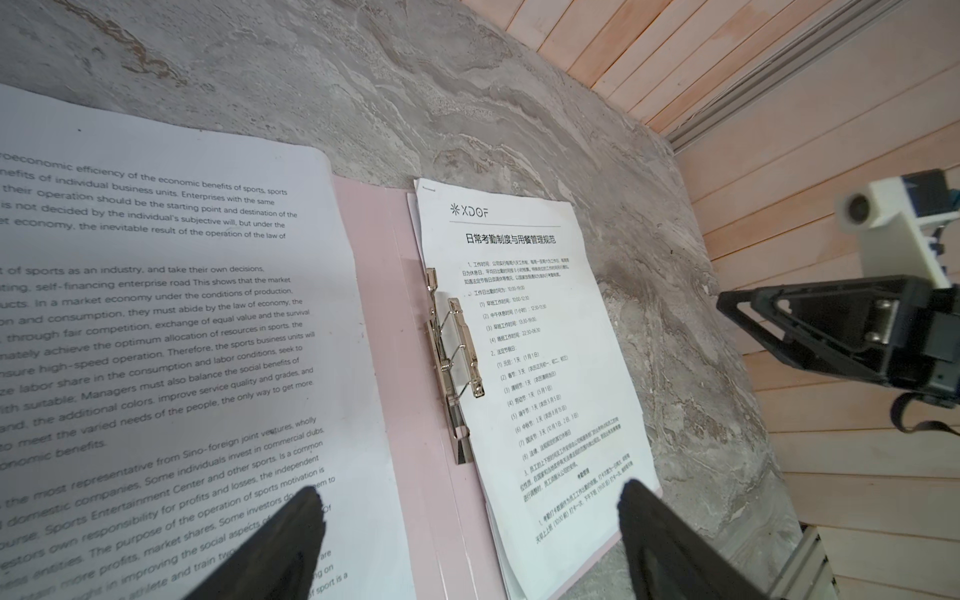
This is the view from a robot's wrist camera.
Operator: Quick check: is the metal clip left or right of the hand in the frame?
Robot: left
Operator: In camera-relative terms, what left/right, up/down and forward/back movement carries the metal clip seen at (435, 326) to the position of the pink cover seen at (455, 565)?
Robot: right: 1.7 centimetres; down: 13.8 centimetres; back: 3.9 centimetres
